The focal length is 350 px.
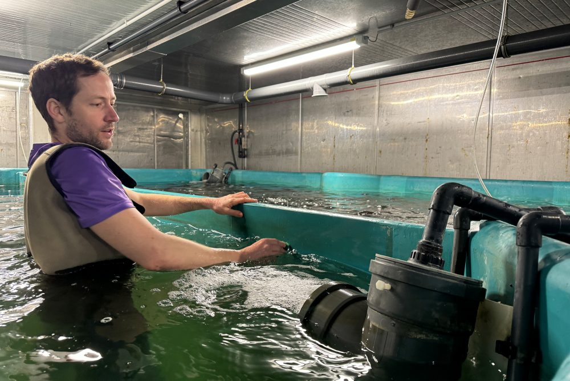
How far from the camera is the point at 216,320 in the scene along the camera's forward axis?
1263 mm

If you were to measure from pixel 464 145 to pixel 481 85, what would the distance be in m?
1.17

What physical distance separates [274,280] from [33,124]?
33.9ft

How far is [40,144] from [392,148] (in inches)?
292

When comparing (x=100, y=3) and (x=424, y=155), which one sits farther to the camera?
(x=424, y=155)

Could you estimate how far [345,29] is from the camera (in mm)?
5965

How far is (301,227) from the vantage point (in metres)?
2.21

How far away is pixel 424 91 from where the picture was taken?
7.47 meters

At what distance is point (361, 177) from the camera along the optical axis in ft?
24.0

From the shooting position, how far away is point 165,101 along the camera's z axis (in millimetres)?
12109

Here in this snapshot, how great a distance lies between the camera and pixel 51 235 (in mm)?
1375

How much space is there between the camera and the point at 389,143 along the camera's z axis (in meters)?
8.07

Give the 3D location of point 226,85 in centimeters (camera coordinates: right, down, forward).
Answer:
(-176, -315, 1059)

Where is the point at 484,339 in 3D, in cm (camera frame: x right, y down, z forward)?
(57, 42, 99)

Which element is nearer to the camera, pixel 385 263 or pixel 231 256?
pixel 385 263

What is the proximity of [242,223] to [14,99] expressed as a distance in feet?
33.2

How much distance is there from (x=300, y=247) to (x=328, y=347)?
115cm

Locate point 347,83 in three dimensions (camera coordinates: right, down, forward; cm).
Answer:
(117, -199, 652)

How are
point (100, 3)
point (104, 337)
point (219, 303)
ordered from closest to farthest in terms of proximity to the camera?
point (104, 337)
point (219, 303)
point (100, 3)

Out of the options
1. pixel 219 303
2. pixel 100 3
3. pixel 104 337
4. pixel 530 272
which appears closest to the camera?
pixel 530 272

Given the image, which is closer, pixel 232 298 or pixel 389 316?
pixel 389 316

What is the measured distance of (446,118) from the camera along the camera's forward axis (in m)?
7.20

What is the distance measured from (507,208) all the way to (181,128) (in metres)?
12.9
